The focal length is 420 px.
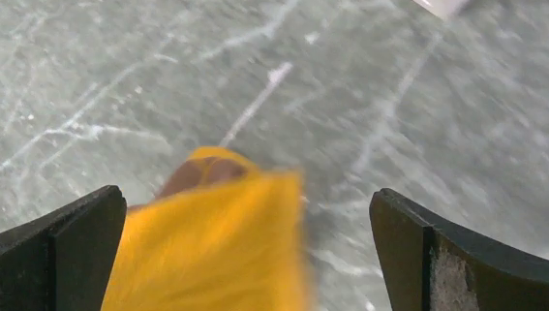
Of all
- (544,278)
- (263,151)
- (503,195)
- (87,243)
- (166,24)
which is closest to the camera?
(544,278)

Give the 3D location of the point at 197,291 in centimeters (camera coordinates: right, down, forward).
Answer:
(-4.7, 8.2, 25.5)

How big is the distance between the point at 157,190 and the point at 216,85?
103 mm

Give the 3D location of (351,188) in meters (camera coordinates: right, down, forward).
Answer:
(0.054, 0.023, 0.295)

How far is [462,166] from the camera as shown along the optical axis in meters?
0.269

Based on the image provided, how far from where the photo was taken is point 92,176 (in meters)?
0.391

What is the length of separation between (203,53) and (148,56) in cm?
5.9

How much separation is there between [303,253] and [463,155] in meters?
0.127

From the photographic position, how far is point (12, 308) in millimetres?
83

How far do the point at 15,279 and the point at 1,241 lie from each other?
0.013 metres

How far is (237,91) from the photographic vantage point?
1.101ft

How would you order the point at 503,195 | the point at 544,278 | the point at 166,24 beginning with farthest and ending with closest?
the point at 166,24 > the point at 503,195 > the point at 544,278

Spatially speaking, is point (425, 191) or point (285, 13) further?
point (285, 13)

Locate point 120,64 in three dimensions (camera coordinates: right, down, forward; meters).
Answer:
(-0.145, -0.085, 0.387)

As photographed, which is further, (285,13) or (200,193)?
(285,13)

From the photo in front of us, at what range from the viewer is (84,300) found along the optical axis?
11.6 centimetres

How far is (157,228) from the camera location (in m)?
0.242

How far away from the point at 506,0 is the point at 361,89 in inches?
4.12

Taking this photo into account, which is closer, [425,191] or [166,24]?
[425,191]

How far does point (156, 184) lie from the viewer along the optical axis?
36.1 cm

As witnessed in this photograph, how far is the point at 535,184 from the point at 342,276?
0.439ft

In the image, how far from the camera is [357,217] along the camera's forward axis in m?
0.292

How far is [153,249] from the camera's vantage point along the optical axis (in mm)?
240
